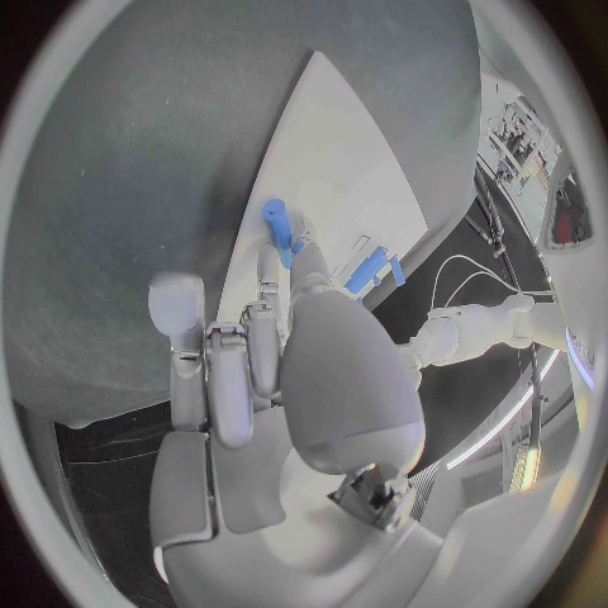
The depth of point (x=247, y=275) is 0.141 m.
By my estimate, point (x=213, y=139) is 0.058 m from the camera.
The distance between the lens and point (x=175, y=219) is 0.076 m.
The depth of point (x=214, y=312) is 0.160 m.
When point (x=354, y=270) and point (x=151, y=219) are compared by distance to the camera, the closer is point (x=151, y=219).
In camera coordinates, point (x=265, y=189) has a depth of 0.089 m.
